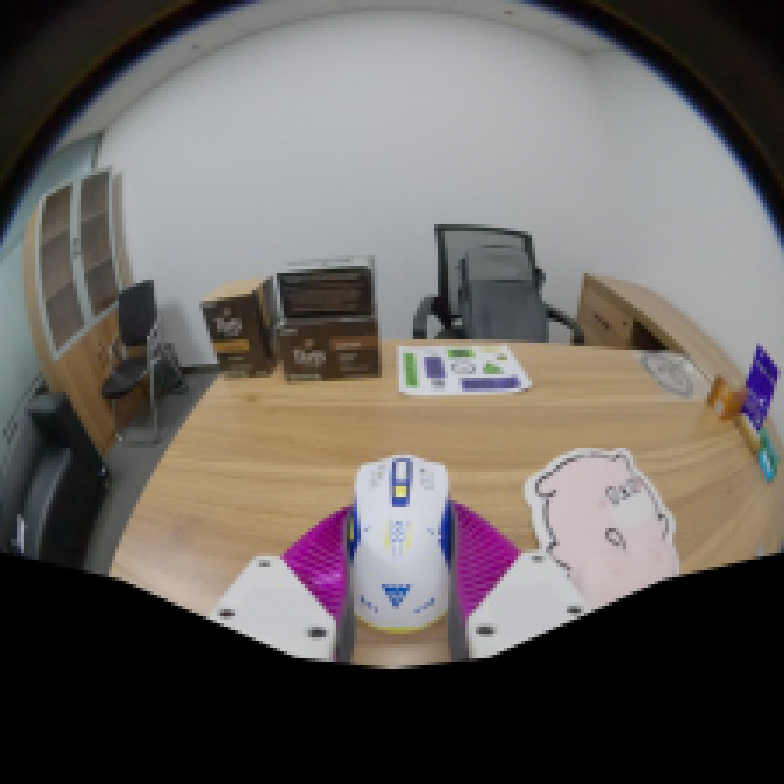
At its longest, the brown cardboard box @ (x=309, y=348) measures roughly 15 cm.
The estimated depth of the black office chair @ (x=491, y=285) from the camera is 105 cm.
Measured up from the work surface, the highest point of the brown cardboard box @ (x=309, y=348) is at 9 cm.
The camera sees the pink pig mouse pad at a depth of 25 cm.
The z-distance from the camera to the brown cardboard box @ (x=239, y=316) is 43 cm.
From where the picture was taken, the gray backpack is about 105 cm away.
